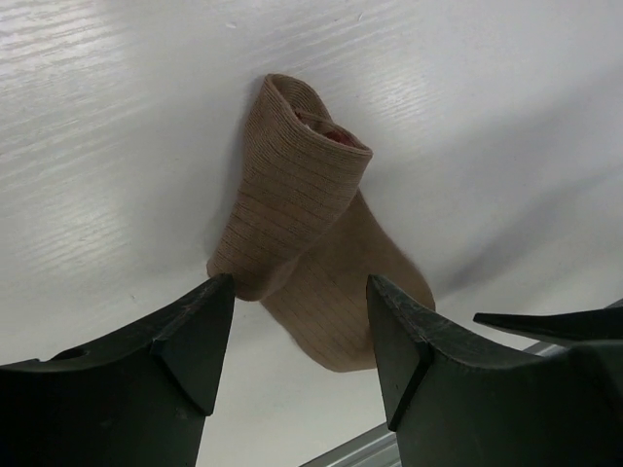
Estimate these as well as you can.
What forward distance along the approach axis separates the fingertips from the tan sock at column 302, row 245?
16mm
